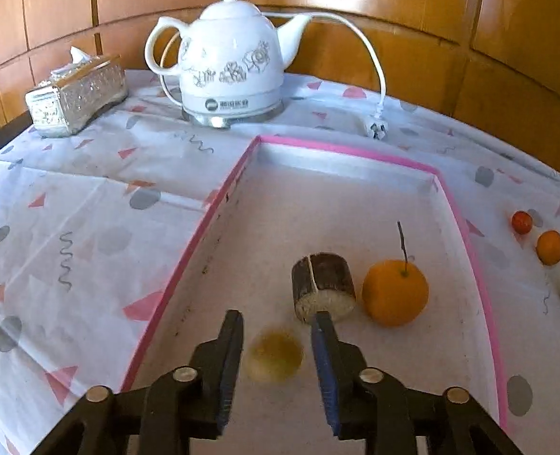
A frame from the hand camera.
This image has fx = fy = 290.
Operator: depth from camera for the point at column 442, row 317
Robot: 16.8cm
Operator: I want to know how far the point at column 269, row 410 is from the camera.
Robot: 12.5cm
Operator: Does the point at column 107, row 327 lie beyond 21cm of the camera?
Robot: Nope
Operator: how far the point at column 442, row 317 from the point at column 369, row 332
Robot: 5.7cm
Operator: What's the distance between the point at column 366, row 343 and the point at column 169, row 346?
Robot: 11.2cm
